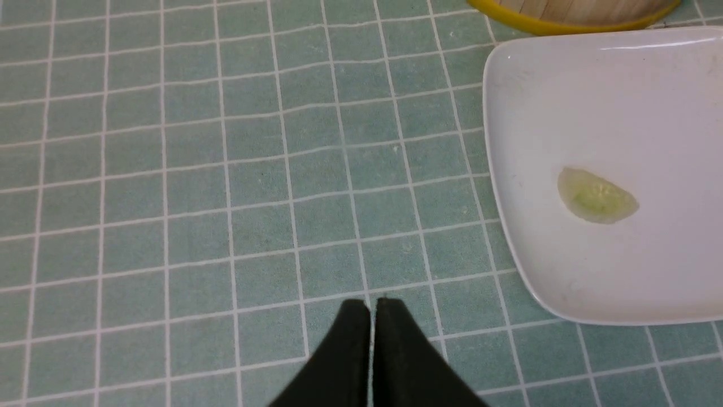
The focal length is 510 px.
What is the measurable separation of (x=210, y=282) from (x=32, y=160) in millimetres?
178

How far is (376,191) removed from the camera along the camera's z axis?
396mm

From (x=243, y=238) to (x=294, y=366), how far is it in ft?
0.329

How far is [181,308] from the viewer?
36.2 cm

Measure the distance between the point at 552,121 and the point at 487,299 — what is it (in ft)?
0.513

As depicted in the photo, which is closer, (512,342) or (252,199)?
(512,342)

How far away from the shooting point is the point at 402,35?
448 mm

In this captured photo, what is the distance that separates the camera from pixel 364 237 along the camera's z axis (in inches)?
15.05

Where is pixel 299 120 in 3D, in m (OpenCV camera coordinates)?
(-0.053, -0.073, 0.416)

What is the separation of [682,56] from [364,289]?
331mm

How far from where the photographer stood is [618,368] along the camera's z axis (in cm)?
35.1

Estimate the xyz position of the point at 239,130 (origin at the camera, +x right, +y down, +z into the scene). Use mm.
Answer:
(-100, -64, 413)

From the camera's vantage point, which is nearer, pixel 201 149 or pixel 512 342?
pixel 512 342

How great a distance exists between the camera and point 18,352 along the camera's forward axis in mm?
351

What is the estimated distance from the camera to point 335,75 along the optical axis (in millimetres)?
431

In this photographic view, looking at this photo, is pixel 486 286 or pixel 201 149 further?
pixel 201 149

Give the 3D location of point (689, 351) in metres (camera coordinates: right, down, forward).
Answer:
(0.227, 0.098, 0.356)

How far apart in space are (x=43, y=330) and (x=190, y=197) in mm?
135

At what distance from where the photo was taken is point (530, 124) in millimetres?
411

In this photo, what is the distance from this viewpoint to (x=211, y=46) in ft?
1.449

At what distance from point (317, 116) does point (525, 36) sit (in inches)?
7.74
